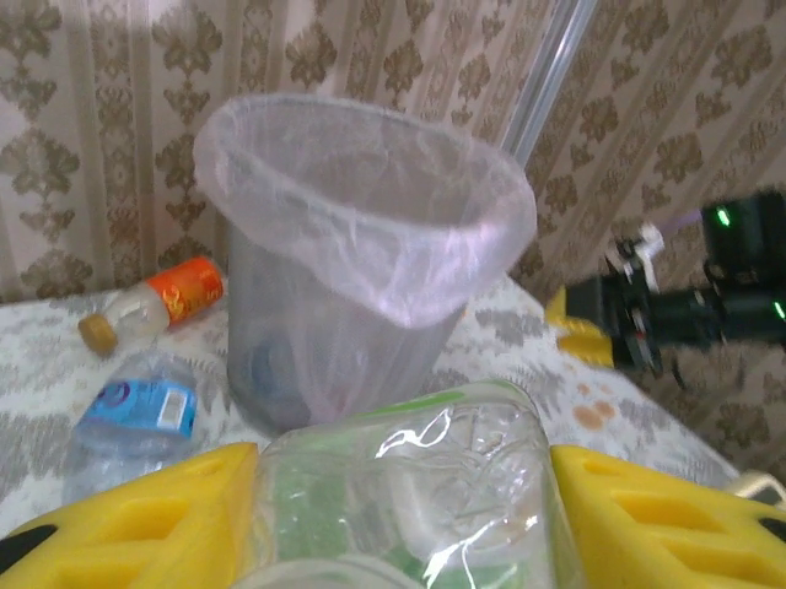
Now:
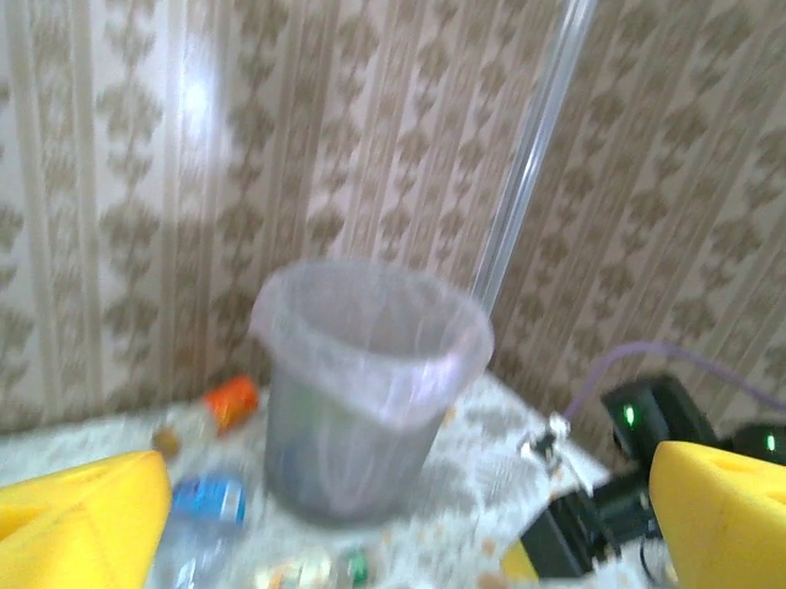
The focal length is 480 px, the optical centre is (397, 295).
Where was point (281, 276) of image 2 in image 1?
[237, 105]
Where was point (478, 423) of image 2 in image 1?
[490, 327]
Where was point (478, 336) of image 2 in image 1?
[521, 201]
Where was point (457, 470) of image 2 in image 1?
[467, 377]
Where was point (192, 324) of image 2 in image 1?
[130, 182]
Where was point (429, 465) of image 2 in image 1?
[434, 372]
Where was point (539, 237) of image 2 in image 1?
[582, 102]
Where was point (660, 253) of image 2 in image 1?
[748, 119]
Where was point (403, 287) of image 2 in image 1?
[414, 141]
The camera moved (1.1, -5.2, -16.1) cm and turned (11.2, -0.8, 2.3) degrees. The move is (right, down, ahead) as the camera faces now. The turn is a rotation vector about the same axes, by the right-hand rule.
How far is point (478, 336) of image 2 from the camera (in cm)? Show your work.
Same point in image 1: (521, 201)
Lens distortion: small
Without the rotation = (521, 201) rotated by (-11.2, 0.8, -2.3) degrees = (524, 291)
Shift in x = 524 - 478 = 46 px
Pixels from centre = 524 - 397 = 127 px
Depth = (focal length × move right - pixels from centre × move ahead) / shift = (480 × 1.1 - 127 × (-16.1)) / 46 = (528 - (-2044.7)) / 46 = 2572.7 / 46 = 55.9 cm
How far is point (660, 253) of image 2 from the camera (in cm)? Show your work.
Same point in image 1: (748, 119)
Lens distortion: small
Without the rotation = (748, 119) rotated by (-11.2, 0.8, -2.3) degrees = (734, 205)
Shift in x = 734 - 660 = 74 px
Pixels from centre = 734 - 397 = 337 px
Depth = (focal length × move right - pixels from centre × move ahead) / shift = (480 × 1.1 - 337 × (-16.1)) / 74 = (528 - (-5425.7)) / 74 = 5953.7 / 74 = 80.5 cm
